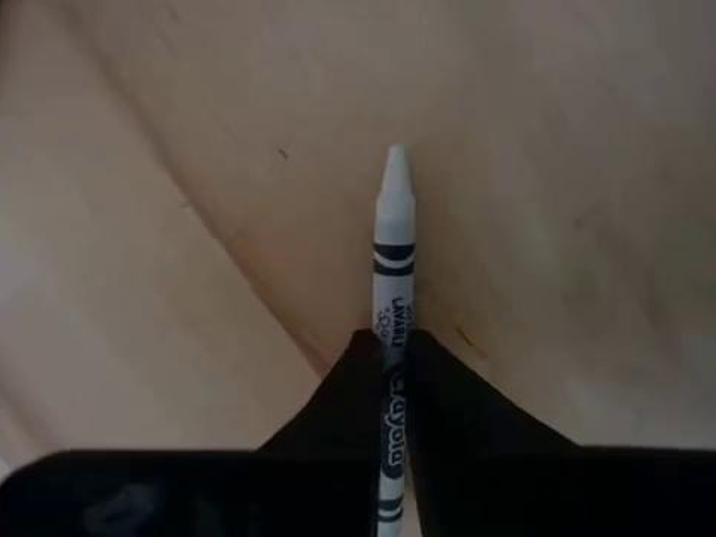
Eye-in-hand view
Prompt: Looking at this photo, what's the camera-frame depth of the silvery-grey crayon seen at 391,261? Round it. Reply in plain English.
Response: 10 centimeters from the camera.

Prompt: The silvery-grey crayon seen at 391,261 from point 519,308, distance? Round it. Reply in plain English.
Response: approx 3 centimeters

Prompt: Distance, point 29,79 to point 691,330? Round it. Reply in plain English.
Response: roughly 14 centimeters

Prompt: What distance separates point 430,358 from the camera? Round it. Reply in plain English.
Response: Looks like 9 centimeters.

